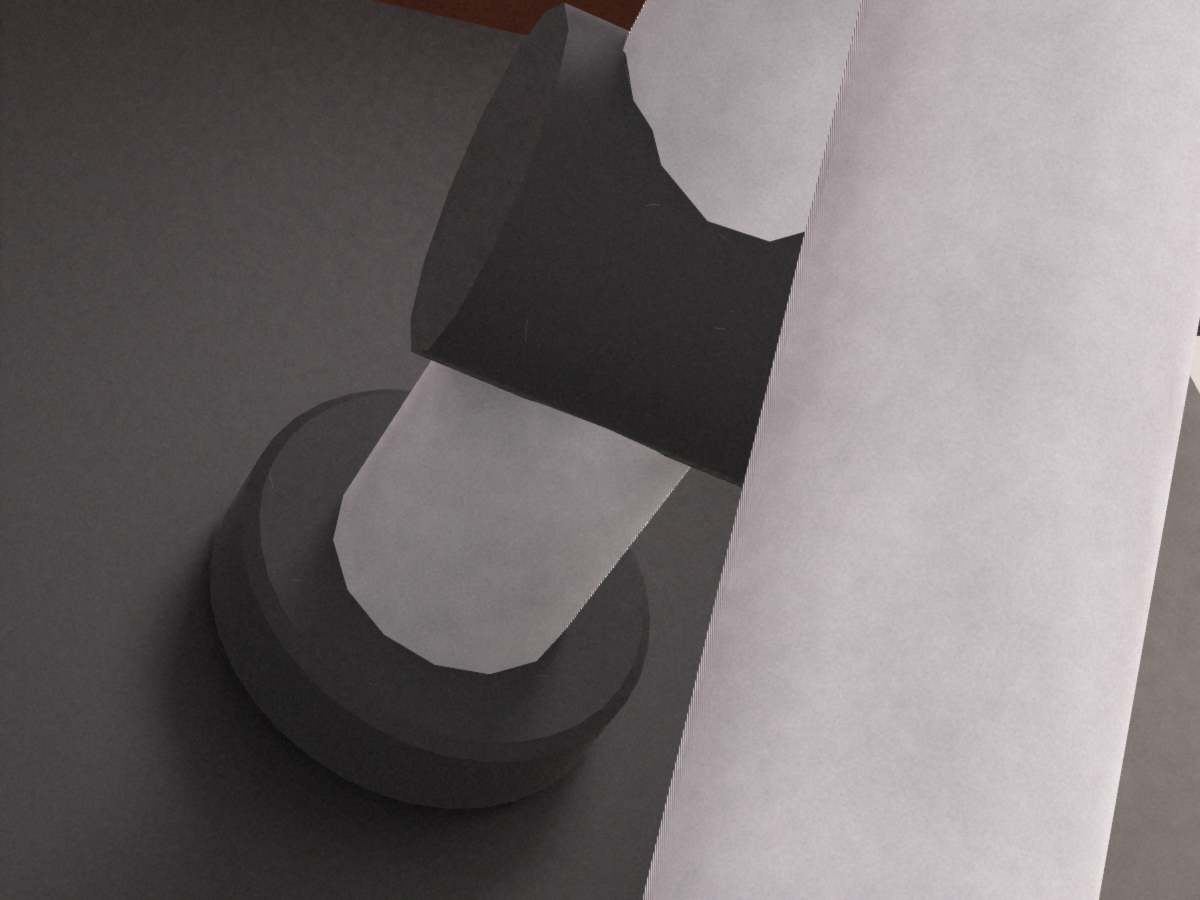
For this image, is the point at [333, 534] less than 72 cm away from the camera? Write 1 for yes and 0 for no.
0

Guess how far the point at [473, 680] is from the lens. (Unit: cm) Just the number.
100.8

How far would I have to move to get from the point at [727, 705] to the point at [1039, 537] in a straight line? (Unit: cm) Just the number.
6.0

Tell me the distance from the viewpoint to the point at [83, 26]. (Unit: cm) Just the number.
113.9

